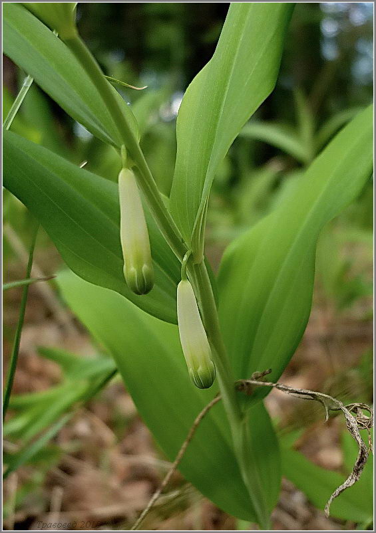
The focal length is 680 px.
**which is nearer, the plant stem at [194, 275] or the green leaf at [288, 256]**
The plant stem.

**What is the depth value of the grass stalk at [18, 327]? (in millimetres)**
201 millimetres.

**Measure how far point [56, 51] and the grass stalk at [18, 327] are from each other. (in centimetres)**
8.0 centimetres.

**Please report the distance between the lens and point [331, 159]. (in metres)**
0.231 metres.

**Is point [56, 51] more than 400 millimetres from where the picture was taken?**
No.

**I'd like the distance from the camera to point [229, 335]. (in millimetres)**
215 millimetres.

